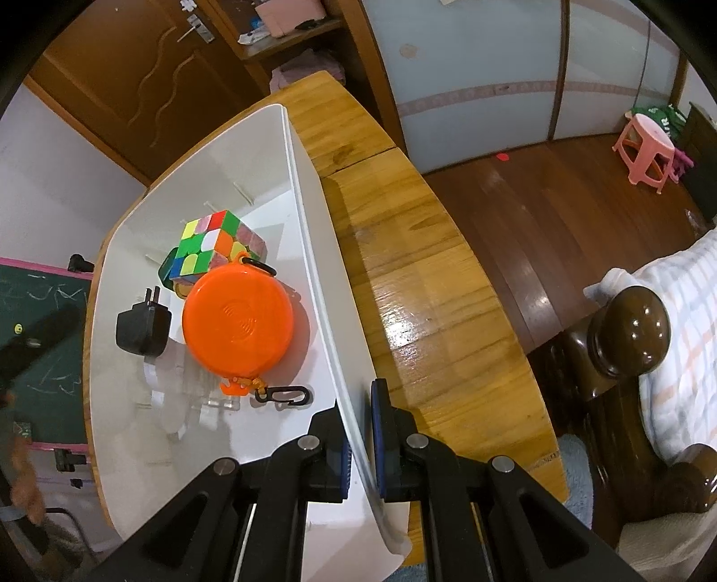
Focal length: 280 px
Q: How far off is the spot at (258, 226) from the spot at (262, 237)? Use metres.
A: Approximately 0.017 m.
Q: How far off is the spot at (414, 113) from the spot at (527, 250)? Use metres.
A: Approximately 0.599 m.
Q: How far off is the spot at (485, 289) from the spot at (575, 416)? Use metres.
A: Approximately 0.390 m.
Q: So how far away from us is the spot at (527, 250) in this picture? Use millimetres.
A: Approximately 808 mm.
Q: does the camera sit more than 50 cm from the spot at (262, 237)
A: Nope.
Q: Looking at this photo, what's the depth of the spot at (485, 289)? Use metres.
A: Approximately 0.169 m.
